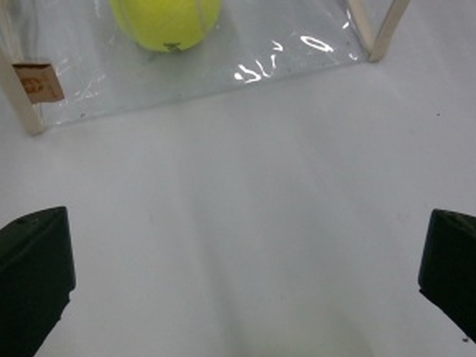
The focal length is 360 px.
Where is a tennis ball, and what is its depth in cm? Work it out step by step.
Pixel: (166, 25)
Endpoints: (121, 26), (210, 26)
Span in the image = 210 - 121 = 89 px
True span: about 5.3 cm
Distance = focal length * true span / span in the image = 360 * 5.3 / 89 = 21.4 cm
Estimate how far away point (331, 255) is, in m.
0.224
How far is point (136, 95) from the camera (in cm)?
23.9
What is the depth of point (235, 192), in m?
0.228
